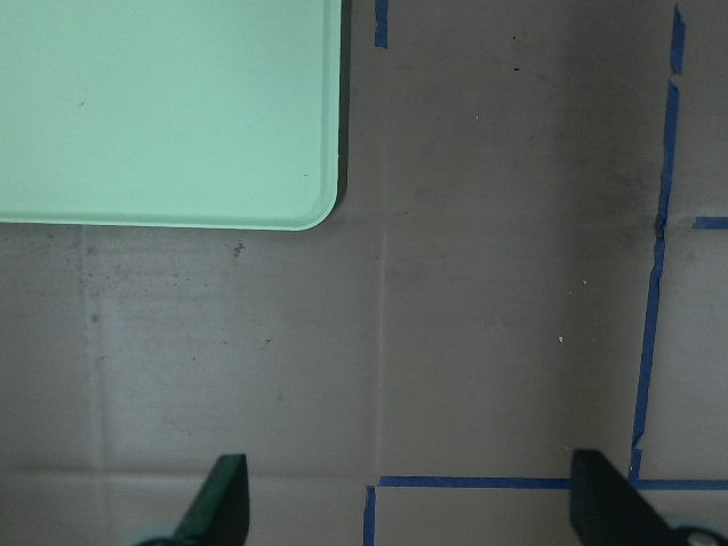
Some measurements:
- How far is point 489,447 away from point 270,162, in cm?
- Roughly 30.9 cm in a straight line.
- Is point 465,226 less than 18 cm away from where the picture was taken? Yes or no?
- No.
- What distance separates point 366,114 from the camera, in cm?
- Estimated at 42.6 cm.
